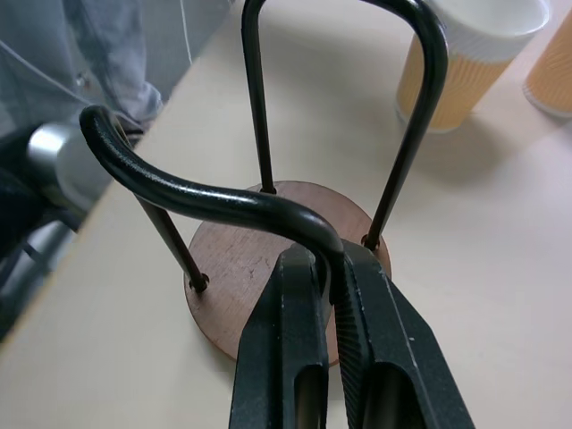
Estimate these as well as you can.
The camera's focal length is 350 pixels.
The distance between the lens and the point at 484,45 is 7.8 in.
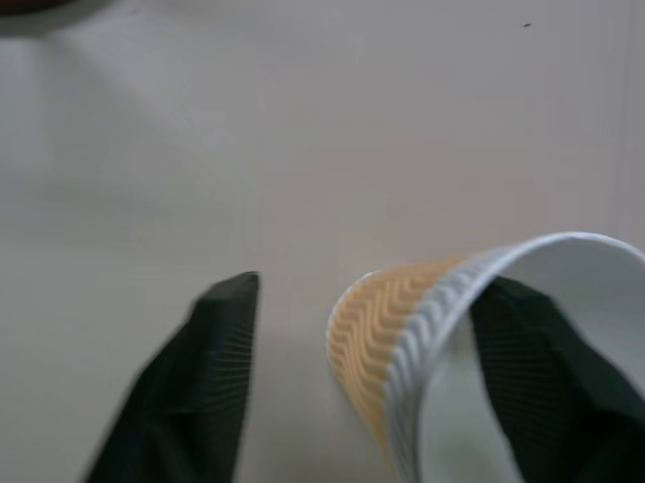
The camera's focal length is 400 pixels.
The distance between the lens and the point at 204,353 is 2.6 in.
